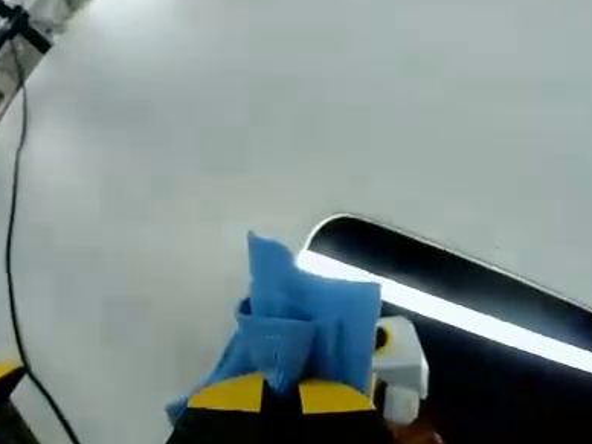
Estimate how far from the lens the surface at x=499, y=12 is. Give it in inches.
Answer:
7.2 in.
Estimate how far from the lens the surface at x=250, y=113 is. Give it in inches.
Answer:
7.7 in.
Estimate how far from the lens the surface at x=313, y=185 is. Give it in inches.
Answer:
6.5 in.
Estimate how far from the lens the surface at x=93, y=176 is. Give it in inches.
Answer:
8.5 in.
